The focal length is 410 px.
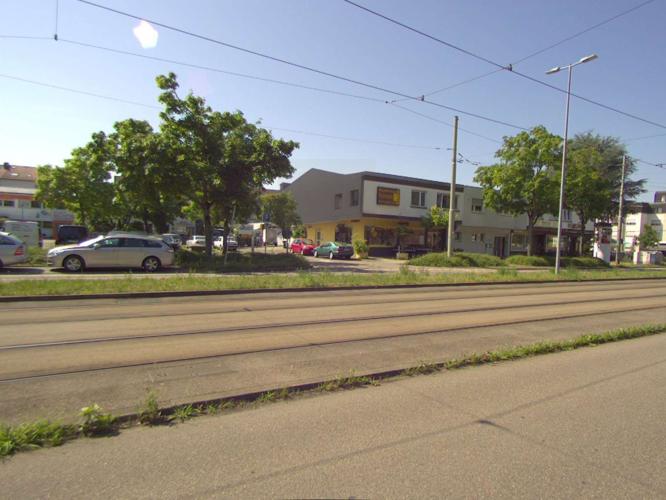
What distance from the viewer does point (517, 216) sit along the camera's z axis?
147ft

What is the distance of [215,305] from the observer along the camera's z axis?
8806 mm

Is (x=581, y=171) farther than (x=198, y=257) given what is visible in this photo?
Yes

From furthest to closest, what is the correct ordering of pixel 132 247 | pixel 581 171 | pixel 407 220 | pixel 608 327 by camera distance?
pixel 407 220
pixel 581 171
pixel 132 247
pixel 608 327

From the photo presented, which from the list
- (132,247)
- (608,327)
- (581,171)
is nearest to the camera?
(608,327)

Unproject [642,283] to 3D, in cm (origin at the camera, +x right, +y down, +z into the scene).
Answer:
(1323, 139, 1768)

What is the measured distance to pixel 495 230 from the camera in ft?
153

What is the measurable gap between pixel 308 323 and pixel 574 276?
16.9 m

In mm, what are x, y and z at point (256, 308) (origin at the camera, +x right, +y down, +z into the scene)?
(-1613, 1176, 8624)

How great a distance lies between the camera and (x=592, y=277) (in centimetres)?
1960

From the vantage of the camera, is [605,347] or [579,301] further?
[579,301]

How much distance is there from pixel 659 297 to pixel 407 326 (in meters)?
10.5

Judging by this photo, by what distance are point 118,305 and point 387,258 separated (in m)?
23.8

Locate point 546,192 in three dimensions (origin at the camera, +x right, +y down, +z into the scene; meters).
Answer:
(17.58, -4.52, 34.04)

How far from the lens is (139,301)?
29.7 ft

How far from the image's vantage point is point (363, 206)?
113 feet

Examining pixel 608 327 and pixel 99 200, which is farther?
pixel 99 200

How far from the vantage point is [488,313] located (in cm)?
895

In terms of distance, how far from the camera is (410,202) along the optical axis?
37.2 meters

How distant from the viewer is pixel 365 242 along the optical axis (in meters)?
33.9

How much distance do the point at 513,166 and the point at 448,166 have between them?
5694mm

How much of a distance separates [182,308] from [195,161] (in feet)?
56.7

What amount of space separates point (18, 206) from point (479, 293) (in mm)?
77320
